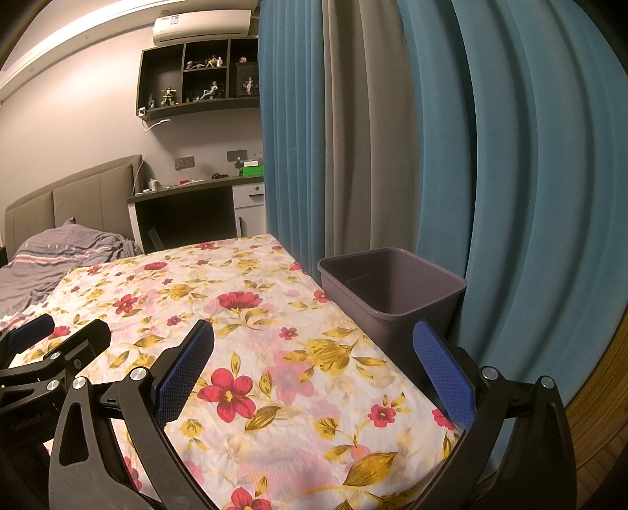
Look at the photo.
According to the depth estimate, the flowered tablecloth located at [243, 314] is 396mm from the camera.
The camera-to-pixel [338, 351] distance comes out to 312mm.
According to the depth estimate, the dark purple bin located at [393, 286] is 585mm from the camera.
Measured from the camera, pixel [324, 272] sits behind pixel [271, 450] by 272mm.
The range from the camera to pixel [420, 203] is 506mm.
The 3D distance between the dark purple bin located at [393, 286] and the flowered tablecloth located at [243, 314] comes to 372mm.
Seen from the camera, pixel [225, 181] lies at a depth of 1427mm.
